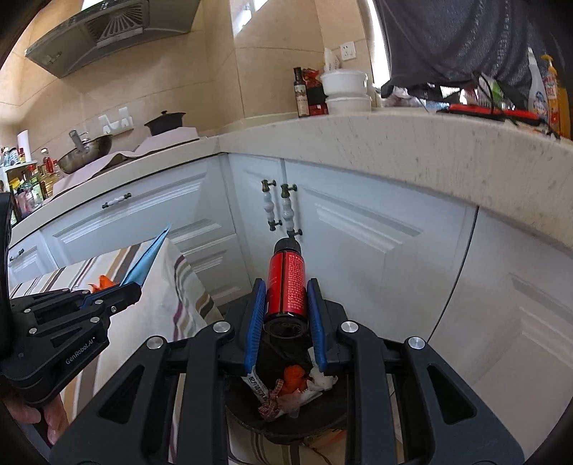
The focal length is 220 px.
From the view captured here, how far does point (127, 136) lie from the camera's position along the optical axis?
896 millimetres

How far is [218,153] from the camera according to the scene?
704mm

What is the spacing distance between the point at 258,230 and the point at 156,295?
45.1 centimetres

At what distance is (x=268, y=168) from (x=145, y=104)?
101.7 cm

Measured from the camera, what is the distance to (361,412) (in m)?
0.039

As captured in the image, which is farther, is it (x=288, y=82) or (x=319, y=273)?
(x=288, y=82)

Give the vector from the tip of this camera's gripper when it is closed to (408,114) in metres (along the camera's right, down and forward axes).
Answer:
(0.095, -0.128, 0.008)

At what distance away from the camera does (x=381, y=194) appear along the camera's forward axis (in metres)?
0.231

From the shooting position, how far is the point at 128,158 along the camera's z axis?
61.3cm

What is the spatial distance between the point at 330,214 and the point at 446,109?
38.6 cm

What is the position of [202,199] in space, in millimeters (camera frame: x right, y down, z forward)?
(-299, -112, 739)

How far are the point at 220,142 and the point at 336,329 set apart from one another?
704 millimetres

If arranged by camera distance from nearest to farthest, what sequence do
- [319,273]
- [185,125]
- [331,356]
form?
[331,356] < [319,273] < [185,125]

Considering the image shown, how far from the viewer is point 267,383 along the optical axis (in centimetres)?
38.9

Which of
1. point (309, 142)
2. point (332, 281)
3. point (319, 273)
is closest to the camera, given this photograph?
point (309, 142)

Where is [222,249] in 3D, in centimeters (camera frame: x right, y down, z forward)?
(-25.4, 7.4, 85.3)

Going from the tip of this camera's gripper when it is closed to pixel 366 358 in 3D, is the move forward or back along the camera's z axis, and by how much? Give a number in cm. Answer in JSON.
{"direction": "back", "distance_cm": 7.0}

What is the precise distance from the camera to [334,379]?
35.6 cm

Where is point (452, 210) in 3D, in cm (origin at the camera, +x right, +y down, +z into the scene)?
(15.0, -1.9, 15.9)

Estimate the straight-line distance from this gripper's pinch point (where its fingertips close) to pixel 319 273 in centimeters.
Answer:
31.4

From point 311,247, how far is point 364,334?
35.5cm

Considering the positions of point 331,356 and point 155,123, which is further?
point 155,123

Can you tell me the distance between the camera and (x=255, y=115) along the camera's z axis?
0.778 metres

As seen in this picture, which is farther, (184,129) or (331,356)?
(184,129)

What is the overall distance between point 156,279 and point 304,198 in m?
0.285

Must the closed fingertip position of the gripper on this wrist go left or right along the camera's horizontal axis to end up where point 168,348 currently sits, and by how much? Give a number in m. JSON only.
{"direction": "left", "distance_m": 0.045}

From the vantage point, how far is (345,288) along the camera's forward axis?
0.366 m
